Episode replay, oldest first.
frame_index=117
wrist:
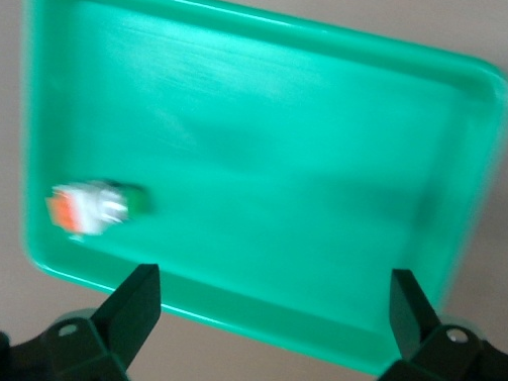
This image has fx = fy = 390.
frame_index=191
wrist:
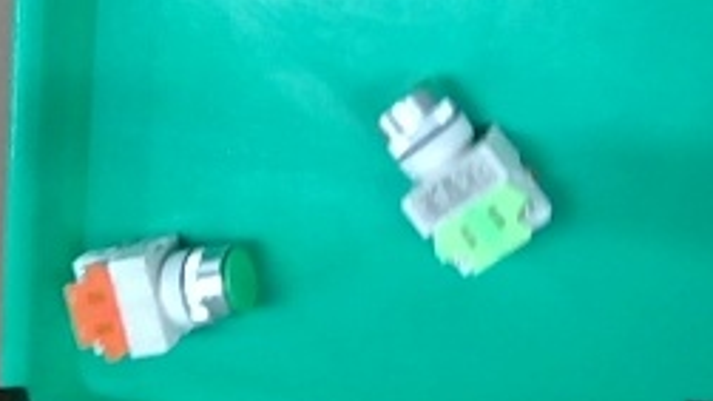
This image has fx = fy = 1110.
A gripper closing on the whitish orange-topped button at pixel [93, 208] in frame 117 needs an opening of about 4.3cm.
